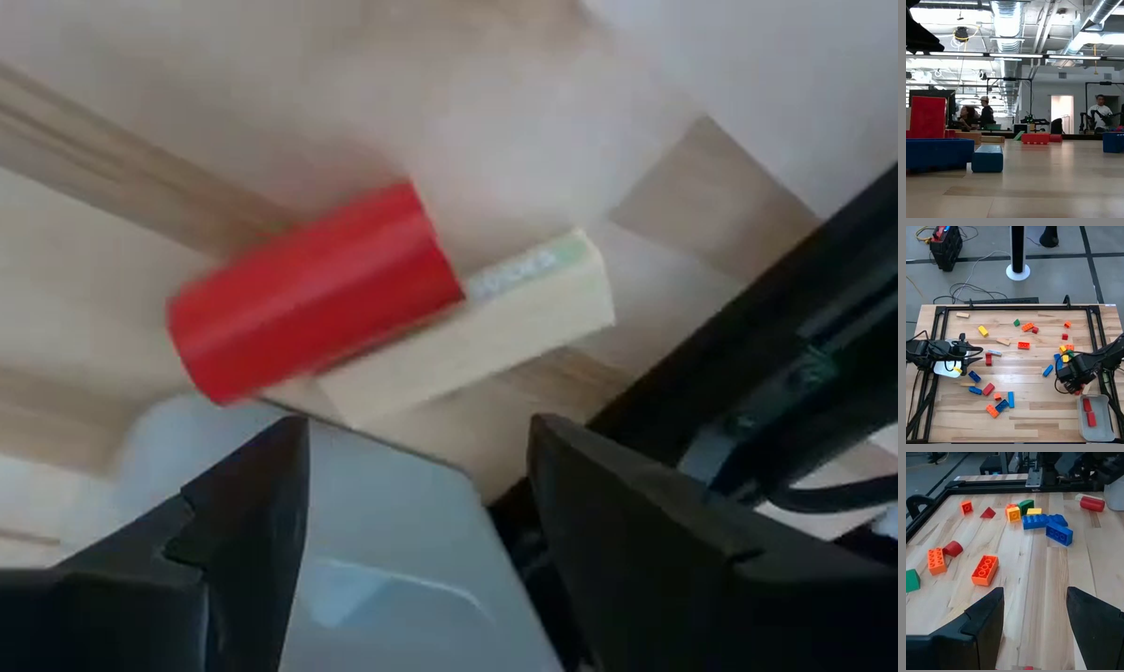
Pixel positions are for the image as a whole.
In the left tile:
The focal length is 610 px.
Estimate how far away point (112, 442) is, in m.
0.185
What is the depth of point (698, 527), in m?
0.065
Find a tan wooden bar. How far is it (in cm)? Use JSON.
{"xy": [483, 333], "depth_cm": 15.8}
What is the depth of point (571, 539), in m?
0.094
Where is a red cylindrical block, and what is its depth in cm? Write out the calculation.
Pixel: (305, 294)
Endpoints: (181, 358), (436, 241)
Apparent span = √((436 - 181)² + (358 - 241)²) = 281 px
Actual span ≈ 5.9 cm
Depth = focal length · actual span / apparent span = 610 · 5.9 / 281 = 12.8 cm
